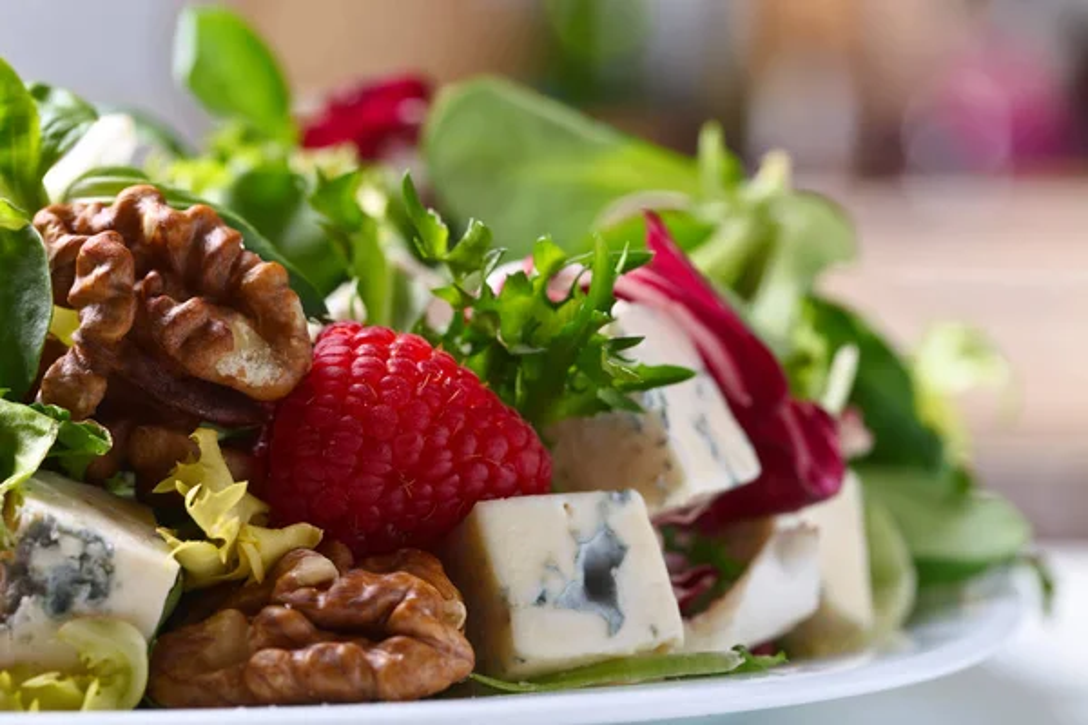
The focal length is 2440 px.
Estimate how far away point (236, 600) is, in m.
0.221
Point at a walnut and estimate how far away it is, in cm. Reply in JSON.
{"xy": [320, 637], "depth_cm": 21.4}
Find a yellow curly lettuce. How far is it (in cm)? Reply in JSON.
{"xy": [225, 522], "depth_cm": 22.0}
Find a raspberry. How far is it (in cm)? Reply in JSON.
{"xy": [392, 443], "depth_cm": 23.0}
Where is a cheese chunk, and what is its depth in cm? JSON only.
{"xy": [561, 582], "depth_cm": 23.0}
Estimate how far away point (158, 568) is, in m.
0.213
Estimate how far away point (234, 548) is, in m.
0.222
